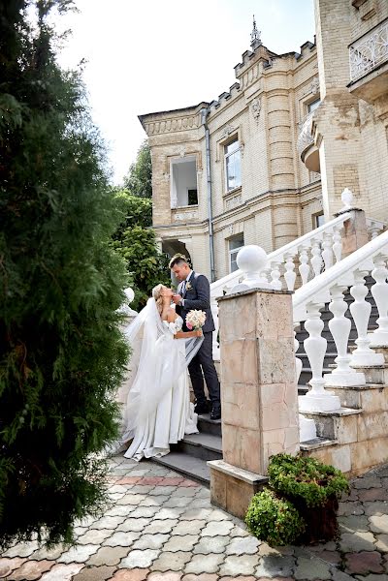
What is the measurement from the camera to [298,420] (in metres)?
3.29

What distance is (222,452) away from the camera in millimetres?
3832

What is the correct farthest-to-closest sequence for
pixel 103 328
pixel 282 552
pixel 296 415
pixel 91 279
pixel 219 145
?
pixel 219 145 > pixel 296 415 > pixel 282 552 > pixel 103 328 > pixel 91 279

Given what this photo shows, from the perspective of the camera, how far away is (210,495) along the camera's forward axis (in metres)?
3.70

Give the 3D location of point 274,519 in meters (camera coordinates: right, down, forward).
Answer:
(0.50, 1.42, 2.64)

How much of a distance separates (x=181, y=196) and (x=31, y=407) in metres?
17.5

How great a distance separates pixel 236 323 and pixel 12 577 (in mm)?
2208

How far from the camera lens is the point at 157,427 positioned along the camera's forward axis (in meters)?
4.91

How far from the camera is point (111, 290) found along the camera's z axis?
7.38ft

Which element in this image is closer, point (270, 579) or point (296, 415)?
point (270, 579)

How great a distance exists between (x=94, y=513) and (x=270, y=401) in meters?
1.41

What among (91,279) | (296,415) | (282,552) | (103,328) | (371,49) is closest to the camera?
(91,279)

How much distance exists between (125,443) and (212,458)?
4.55 feet

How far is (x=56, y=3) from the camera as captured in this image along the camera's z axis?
206 cm

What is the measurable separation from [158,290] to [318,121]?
672 centimetres

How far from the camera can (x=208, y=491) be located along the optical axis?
3.82 meters

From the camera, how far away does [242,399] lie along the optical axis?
3.28 metres

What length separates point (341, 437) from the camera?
3.62 m

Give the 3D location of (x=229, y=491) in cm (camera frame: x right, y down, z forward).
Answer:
(28, 157, 333)

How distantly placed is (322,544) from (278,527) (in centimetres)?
40

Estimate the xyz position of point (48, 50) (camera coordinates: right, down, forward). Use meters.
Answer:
(-0.71, -1.17, 2.08)

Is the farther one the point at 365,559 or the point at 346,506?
the point at 346,506

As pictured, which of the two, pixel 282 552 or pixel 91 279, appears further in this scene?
pixel 282 552
